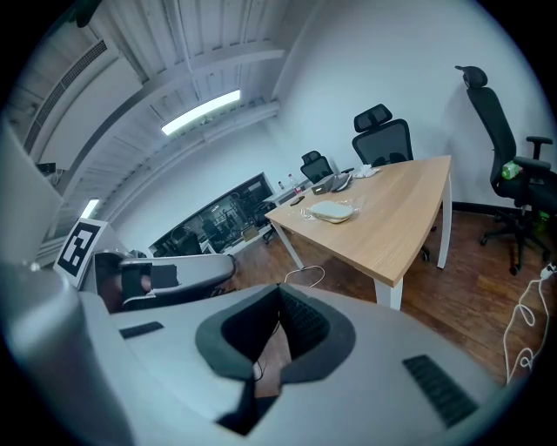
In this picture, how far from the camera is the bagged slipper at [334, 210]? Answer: Roughly 484 millimeters
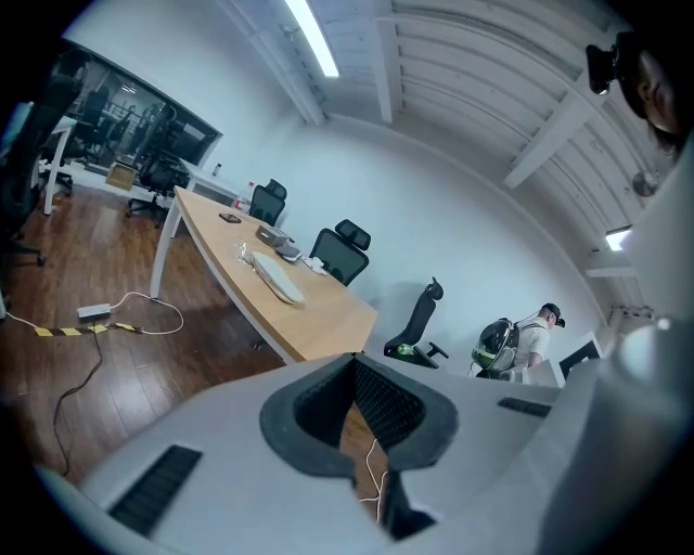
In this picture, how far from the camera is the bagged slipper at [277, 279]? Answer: Roughly 485 millimeters
